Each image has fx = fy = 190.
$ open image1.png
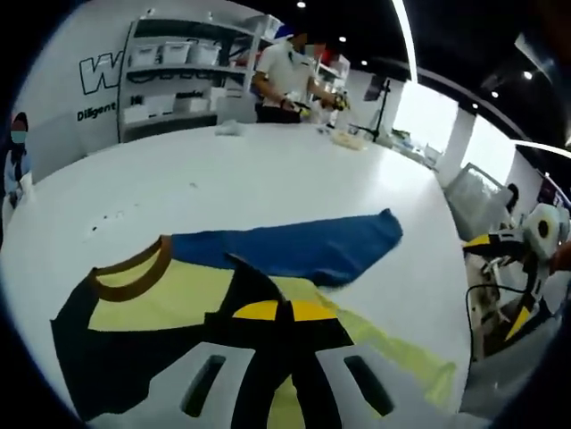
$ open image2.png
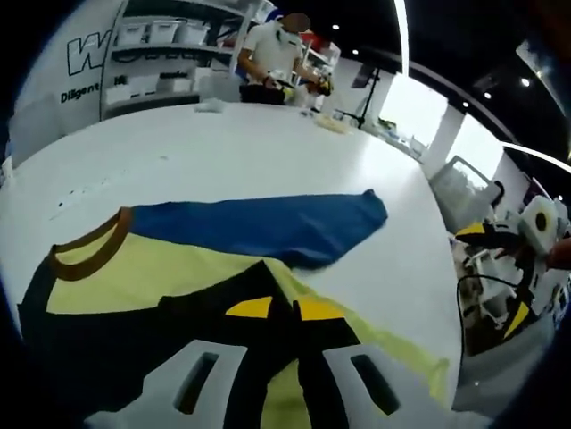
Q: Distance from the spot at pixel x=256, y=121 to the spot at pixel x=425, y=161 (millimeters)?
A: 5192 mm
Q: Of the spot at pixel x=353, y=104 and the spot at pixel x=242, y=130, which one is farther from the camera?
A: the spot at pixel x=353, y=104
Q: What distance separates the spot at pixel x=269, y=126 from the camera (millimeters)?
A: 641 mm
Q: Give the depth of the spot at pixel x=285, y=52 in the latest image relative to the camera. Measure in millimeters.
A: 952 mm
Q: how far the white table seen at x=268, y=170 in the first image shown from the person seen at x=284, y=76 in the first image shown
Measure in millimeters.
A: 1008 mm
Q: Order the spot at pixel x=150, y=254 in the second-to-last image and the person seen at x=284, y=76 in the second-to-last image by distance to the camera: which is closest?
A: the spot at pixel x=150, y=254 in the second-to-last image
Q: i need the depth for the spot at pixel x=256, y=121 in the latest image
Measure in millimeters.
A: 674 mm
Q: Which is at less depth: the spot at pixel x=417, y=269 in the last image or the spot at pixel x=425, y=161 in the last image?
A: the spot at pixel x=417, y=269 in the last image
